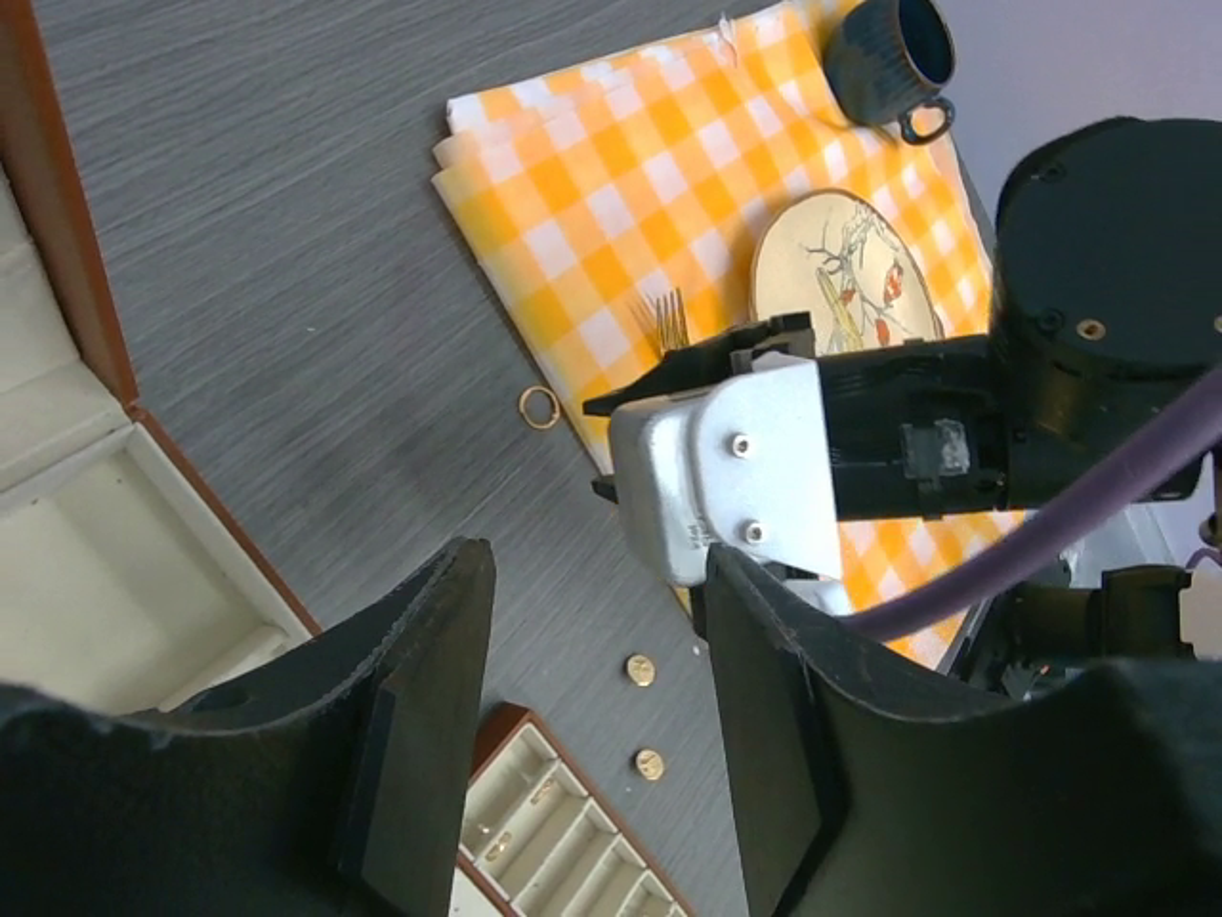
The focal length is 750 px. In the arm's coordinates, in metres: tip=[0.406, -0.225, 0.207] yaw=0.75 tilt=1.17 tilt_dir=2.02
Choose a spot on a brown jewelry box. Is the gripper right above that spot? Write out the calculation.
Brown jewelry box: at (138, 597)
Going straight down, the gripper lands at: (333, 583)
Error right in the picture ≈ -0.068 m
Error up in the picture ≈ -0.005 m
Picture right, in the arm's axes = (cos(yaw), sin(yaw)) = (cos(0.75), sin(0.75)) = (0.732, 0.682)
Picture up, in the arm's axes = (-sin(yaw), cos(yaw)) = (-0.682, 0.732)
Move = error right × picture right + error up × picture up = -0.068 × (0.732, 0.682) + (-0.005) × (-0.682, 0.732) = (-0.046, -0.050) m
Target = tip + move = (0.406, -0.225) + (-0.046, -0.050) = (0.360, -0.275) m
Length of the move = √((-0.046)² + (-0.050)²) = 0.068 m
Lined up (within 0.02 m)? 0.068 ≥ 0.02, so no
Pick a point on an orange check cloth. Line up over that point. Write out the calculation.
Orange check cloth: at (608, 182)
Going straight down, the gripper lands at: (333, 583)
Error right in the picture ≈ 0.127 m
Error up in the picture ≈ 0.216 m
Picture right, in the arm's axes = (cos(yaw), sin(yaw)) = (cos(0.75), sin(0.75)) = (0.732, 0.682)
Picture up, in the arm's axes = (-sin(yaw), cos(yaw)) = (-0.682, 0.732)
Move = error right × picture right + error up × picture up = 0.127 × (0.732, 0.682) + 0.216 × (-0.682, 0.732) = (-0.054, 0.245) m
Target = tip + move = (0.406, -0.225) + (-0.054, 0.245) = (0.352, 0.020) m
Length of the move = √((-0.054)² + 0.245²) = 0.251 m
Lined up already (within 0.02 m)? 0.251 ≥ 0.02, so no
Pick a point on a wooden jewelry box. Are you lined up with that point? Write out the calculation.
Wooden jewelry box: at (545, 851)
Going straight down, the gripper lands at: (333, 583)
Error right in the picture ≈ 0.096 m
Error up in the picture ≈ -0.115 m
Picture right, in the arm's axes = (cos(yaw), sin(yaw)) = (cos(0.75), sin(0.75)) = (0.732, 0.682)
Picture up, in the arm's axes = (-sin(yaw), cos(yaw)) = (-0.682, 0.732)
Move = error right × picture right + error up × picture up = 0.096 × (0.732, 0.682) + (-0.115) × (-0.682, 0.732) = (0.149, -0.019) m
Target = tip + move = (0.406, -0.225) + (0.149, -0.019) = (0.555, -0.244) m
Length of the move = √(0.149² + (-0.019)²) = 0.150 m
Lined up (within 0.02 m)? 0.150 ≥ 0.02, so no
